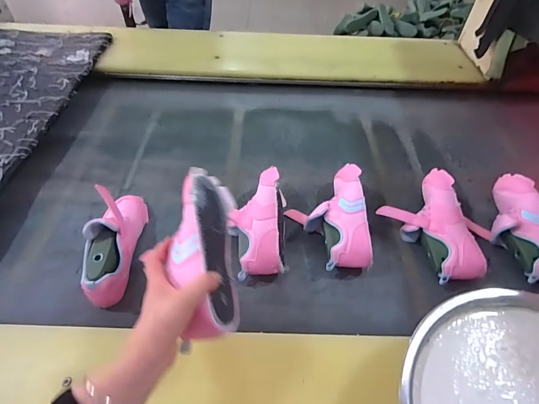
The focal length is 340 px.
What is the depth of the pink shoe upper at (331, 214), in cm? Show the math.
Edges: (354, 164), (328, 270)
Actual span ≈ 21.6 cm
Span in pixels = sqrt((354 - 328)^2 + (270 - 164)^2) = 109 px
Depth = focal length * actual span / span in pixels = 340 * 21.6 / 109 = 67.4 cm
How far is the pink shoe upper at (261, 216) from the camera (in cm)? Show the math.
Edges: (262, 171), (279, 273)
Actual span ≈ 20.0 cm
Span in pixels = sqrt((279 - 262)^2 + (273 - 171)^2) = 103 px
Depth = focal length * actual span / span in pixels = 340 * 20.0 / 103 = 66.0 cm
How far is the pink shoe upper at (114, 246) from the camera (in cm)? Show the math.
Edges: (127, 195), (96, 307)
Actual span ≈ 20.2 cm
Span in pixels = sqrt((127 - 96)^2 + (307 - 195)^2) = 116 px
Depth = focal length * actual span / span in pixels = 340 * 20.2 / 116 = 59.2 cm
